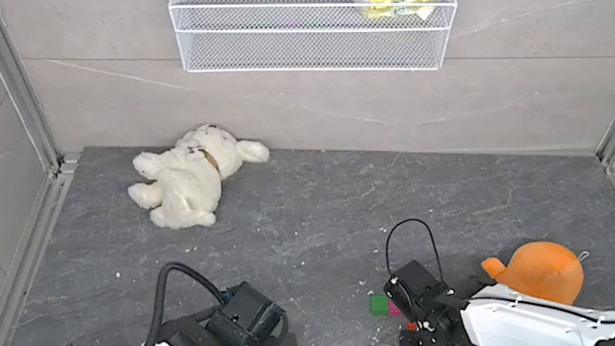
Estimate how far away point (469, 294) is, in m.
0.68
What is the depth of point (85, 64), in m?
1.10
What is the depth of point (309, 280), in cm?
104.3
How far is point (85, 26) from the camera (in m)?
1.04
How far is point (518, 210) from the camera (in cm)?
114.9
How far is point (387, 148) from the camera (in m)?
1.25
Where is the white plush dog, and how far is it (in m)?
(182, 193), 1.044 m
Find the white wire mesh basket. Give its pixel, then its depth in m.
(351, 17), 0.915 m
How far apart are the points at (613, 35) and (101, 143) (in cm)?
103.0
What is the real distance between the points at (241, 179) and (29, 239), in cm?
43.7
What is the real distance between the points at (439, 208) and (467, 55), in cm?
29.3
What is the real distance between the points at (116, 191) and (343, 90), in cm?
50.0
